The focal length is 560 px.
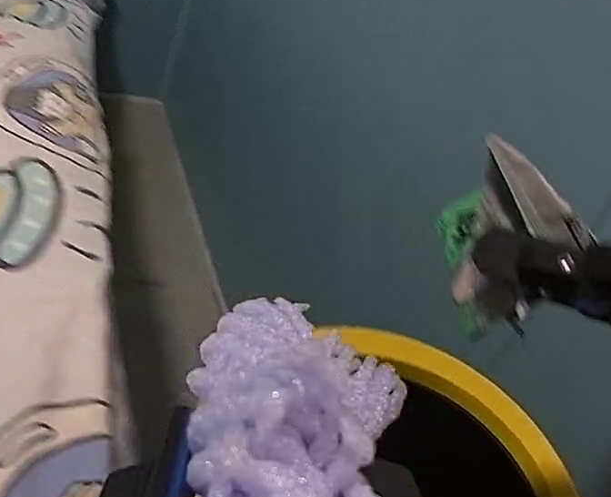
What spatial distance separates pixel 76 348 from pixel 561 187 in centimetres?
41.6

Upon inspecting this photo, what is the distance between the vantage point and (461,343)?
1.819 ft

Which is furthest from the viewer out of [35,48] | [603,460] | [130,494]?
[35,48]

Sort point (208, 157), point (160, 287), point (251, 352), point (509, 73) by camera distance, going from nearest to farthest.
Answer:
point (251, 352) < point (509, 73) < point (160, 287) < point (208, 157)

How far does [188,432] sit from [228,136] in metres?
1.135

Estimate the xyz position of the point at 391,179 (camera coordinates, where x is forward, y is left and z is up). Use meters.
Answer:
(0.680, -0.106, 0.084)

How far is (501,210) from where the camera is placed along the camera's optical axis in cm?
20.7

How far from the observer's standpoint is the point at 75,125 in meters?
0.620

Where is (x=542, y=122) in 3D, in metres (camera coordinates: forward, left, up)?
(0.474, -0.219, 0.117)

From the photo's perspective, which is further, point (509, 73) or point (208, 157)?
point (208, 157)

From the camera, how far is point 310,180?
0.857m

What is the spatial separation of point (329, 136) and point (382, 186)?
0.532ft

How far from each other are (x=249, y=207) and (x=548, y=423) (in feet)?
2.411

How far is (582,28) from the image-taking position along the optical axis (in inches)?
16.87

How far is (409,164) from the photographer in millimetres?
648

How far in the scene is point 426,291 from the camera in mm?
607

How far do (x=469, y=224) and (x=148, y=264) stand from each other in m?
1.015

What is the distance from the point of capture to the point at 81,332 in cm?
38.3

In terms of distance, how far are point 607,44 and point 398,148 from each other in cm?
30.6

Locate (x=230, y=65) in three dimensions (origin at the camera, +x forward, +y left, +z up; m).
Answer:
(1.216, 0.164, 0.415)

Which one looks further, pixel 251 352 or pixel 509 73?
pixel 509 73

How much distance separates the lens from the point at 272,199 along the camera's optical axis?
98.1cm

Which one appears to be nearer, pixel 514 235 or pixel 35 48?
pixel 514 235
